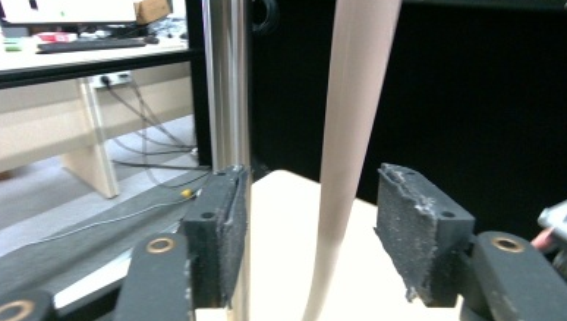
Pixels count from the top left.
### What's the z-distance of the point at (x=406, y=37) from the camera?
~1.035 m

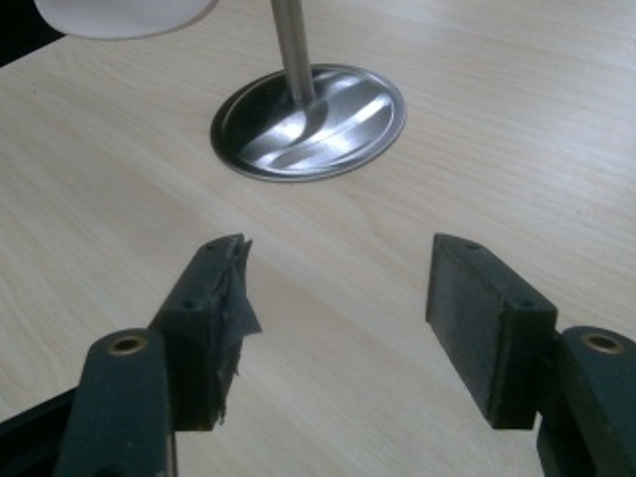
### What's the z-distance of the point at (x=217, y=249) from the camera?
~0.094 m

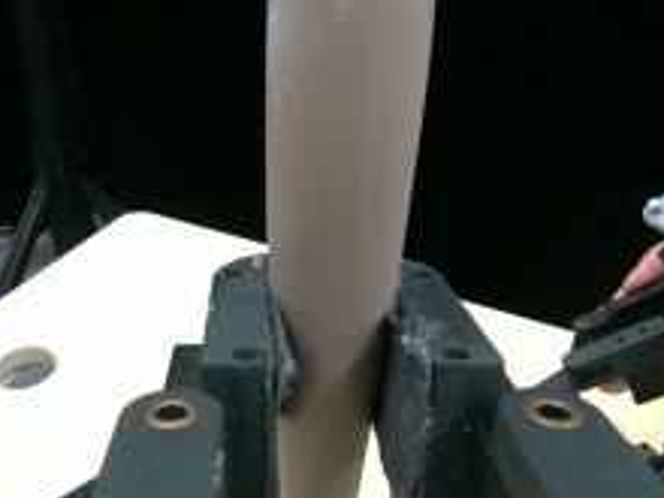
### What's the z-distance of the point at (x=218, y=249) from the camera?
~0.637 m

